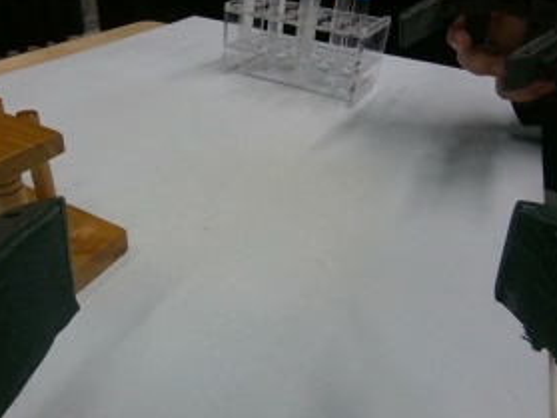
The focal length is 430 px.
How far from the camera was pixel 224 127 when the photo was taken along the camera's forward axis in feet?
1.229

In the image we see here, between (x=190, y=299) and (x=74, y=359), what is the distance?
0.194 feet

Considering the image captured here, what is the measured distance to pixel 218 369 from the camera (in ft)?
0.613

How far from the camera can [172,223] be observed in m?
0.262

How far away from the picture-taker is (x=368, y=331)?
21.4 cm

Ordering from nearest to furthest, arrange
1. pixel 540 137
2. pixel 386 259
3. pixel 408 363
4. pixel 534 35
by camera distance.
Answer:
pixel 408 363 < pixel 386 259 < pixel 534 35 < pixel 540 137

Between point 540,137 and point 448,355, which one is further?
point 540,137

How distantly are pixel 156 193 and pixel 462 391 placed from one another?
204mm

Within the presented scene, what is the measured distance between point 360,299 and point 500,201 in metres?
0.156

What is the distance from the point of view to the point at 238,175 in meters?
0.313

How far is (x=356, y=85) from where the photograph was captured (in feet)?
1.404

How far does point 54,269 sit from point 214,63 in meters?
0.473

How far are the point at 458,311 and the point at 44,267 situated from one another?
0.211 metres

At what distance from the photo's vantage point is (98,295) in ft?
0.689

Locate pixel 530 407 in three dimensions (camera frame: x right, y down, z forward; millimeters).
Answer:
(105, 83, 192)

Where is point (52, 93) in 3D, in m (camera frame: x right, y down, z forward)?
(-0.217, -0.111, 0.397)

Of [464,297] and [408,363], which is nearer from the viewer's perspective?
[408,363]

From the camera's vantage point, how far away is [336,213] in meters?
0.288

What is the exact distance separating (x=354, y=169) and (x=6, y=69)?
0.435 m

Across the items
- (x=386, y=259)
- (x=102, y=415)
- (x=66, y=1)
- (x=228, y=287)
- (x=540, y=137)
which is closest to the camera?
(x=102, y=415)

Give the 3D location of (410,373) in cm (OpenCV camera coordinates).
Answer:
(5.8, 7.2, 19.8)

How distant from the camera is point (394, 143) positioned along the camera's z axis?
0.379 metres

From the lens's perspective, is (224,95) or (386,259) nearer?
(386,259)
